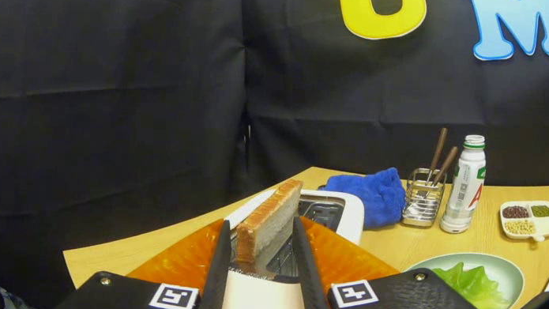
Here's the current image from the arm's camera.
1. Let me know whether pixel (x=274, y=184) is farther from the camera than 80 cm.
Yes
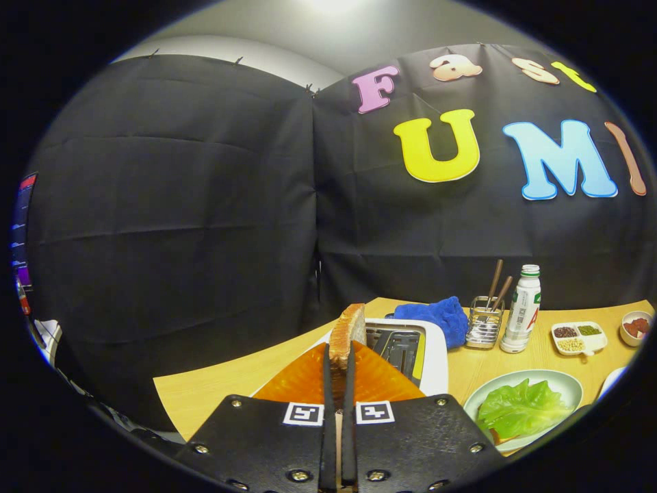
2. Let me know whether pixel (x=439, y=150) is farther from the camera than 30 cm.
Yes
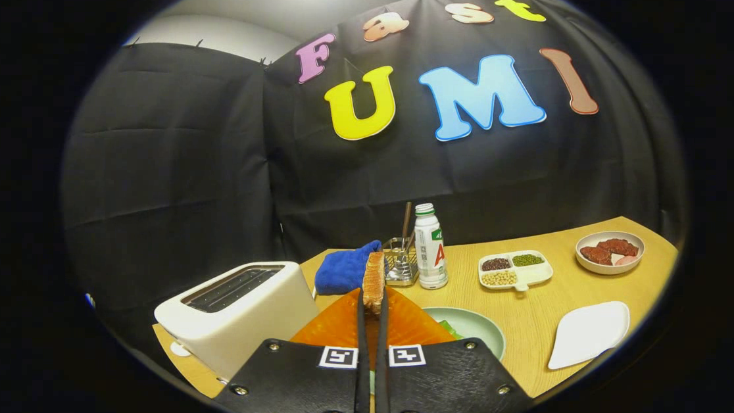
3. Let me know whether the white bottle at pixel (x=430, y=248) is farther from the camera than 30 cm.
Yes
